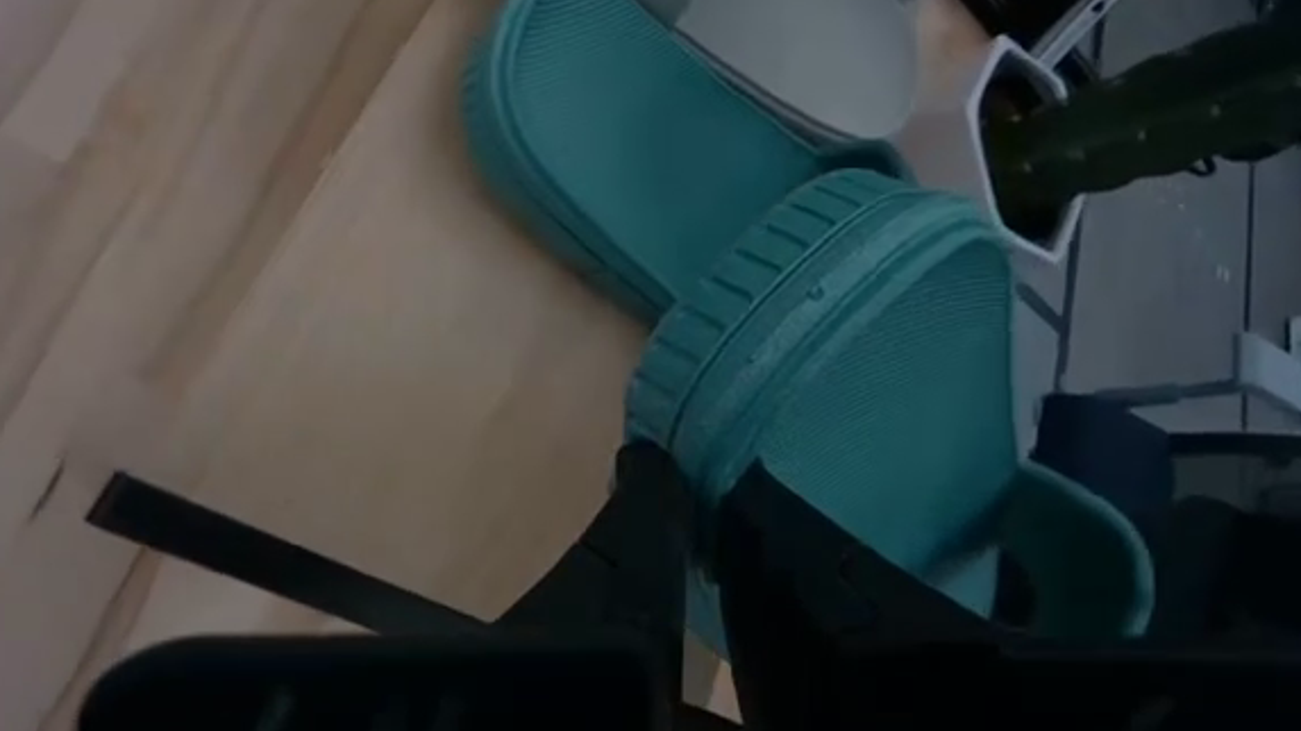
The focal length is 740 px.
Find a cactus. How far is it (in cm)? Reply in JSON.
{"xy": [1229, 98], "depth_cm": 36.3}
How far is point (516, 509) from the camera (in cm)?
22.5
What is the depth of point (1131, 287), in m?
3.052
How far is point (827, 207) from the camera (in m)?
0.103
